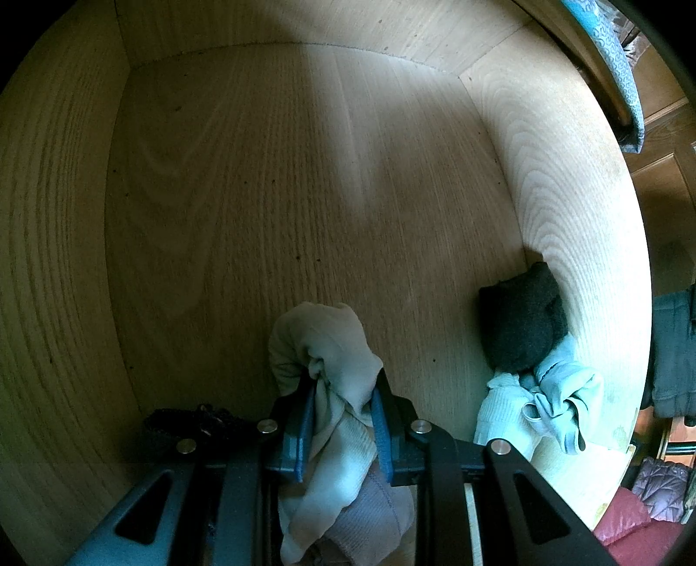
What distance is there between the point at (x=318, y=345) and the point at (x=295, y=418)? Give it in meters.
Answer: 0.030m.
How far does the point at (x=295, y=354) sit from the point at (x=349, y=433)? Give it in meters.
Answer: 0.039m.
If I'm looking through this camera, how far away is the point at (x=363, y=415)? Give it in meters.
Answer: 0.095m.
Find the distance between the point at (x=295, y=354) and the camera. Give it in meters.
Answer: 0.109m.
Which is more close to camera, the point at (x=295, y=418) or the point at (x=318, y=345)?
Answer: The point at (x=295, y=418).
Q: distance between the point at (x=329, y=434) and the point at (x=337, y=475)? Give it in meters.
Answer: 0.019m.
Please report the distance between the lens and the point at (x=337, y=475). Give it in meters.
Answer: 0.093m.
